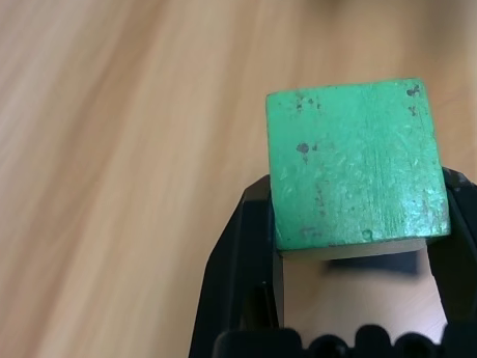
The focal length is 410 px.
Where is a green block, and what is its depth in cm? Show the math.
Pixel: (356, 175)
Opposite edges: (271, 178), (439, 161)
Size in pixels = √((439 - 271)² + (178 - 161)²) = 169 px
Real size ≈ 4.3 cm
Distance from the camera = focal length · real size / size in pixels = 410 · 4.3 / 169 = 10.4 cm
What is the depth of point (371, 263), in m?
0.204
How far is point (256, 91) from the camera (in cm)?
26.4
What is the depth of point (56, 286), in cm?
21.3
